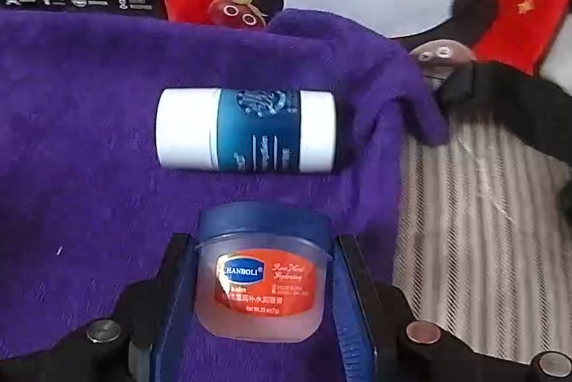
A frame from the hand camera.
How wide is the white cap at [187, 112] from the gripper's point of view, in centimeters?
2.6cm.
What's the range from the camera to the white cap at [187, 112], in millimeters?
187mm.
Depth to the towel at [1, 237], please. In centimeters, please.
18.4cm.
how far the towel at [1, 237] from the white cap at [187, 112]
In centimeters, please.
11.1cm.
